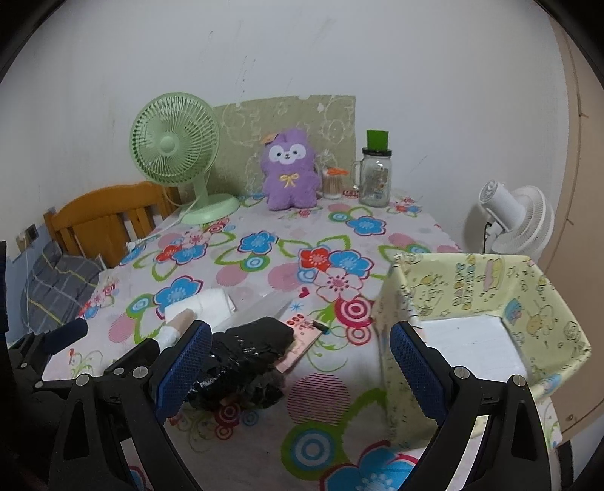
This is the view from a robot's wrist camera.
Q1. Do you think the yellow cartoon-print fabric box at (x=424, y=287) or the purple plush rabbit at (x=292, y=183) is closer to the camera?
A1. The yellow cartoon-print fabric box

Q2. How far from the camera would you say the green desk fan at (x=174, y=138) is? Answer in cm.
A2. 37.8 cm

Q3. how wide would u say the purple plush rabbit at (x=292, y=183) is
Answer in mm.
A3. 127 mm

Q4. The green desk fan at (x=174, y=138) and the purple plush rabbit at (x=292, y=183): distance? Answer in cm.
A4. 28.9 cm

